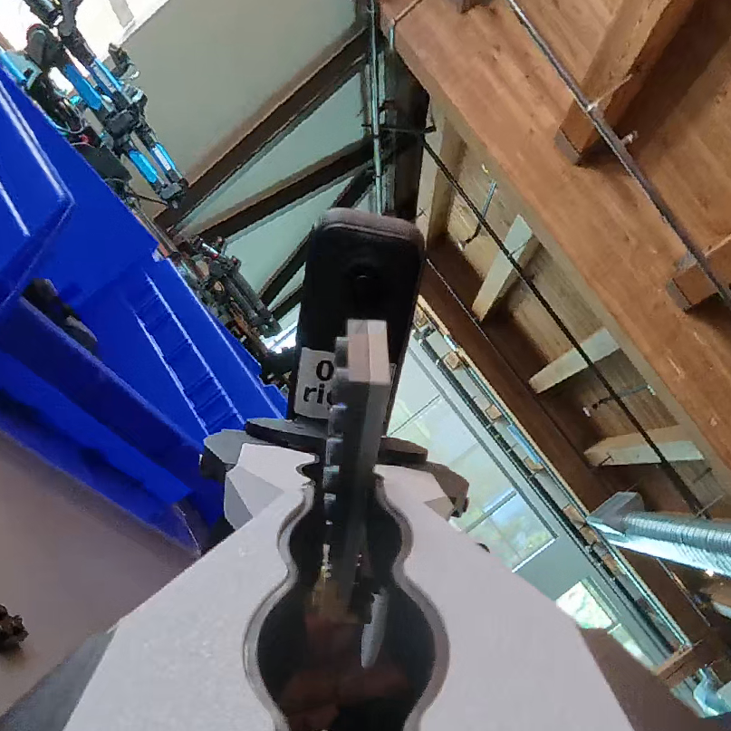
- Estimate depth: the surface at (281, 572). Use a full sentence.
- Relative to the camera, the surface at (281, 572) sits at a depth of 10.1 centimetres.
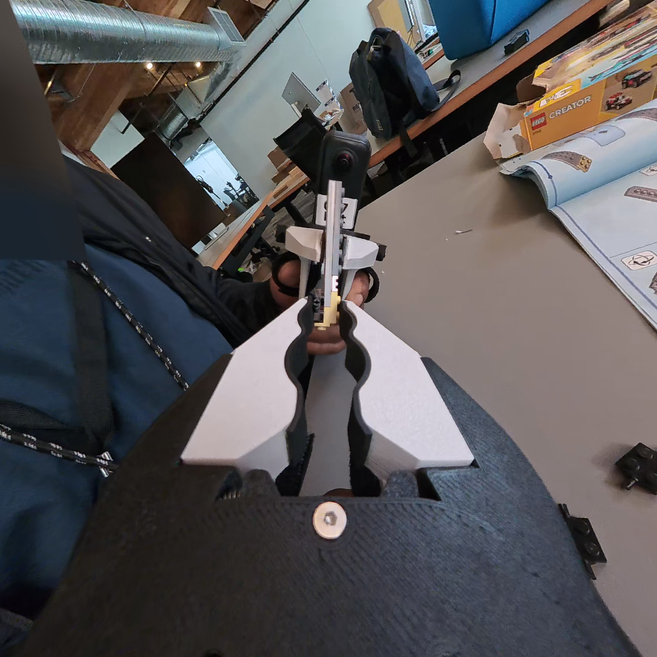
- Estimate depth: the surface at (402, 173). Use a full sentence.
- Relative to the camera, the surface at (402, 173) sits at a depth of 110.6 centimetres.
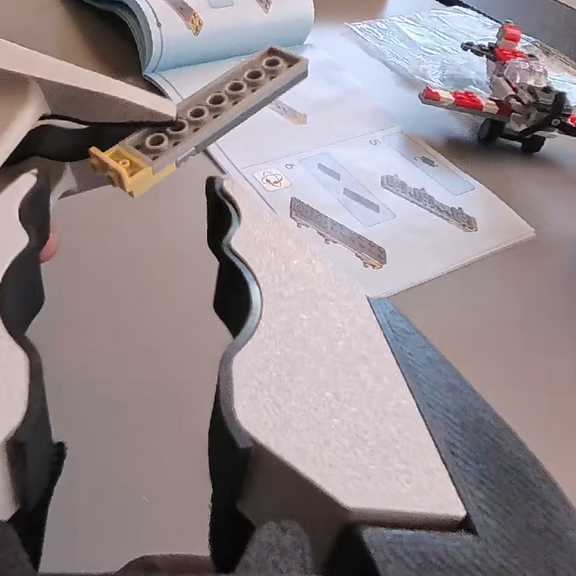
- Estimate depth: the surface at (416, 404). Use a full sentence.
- Relative to the camera, the surface at (416, 404) sits at a depth of 8.6 centimetres.
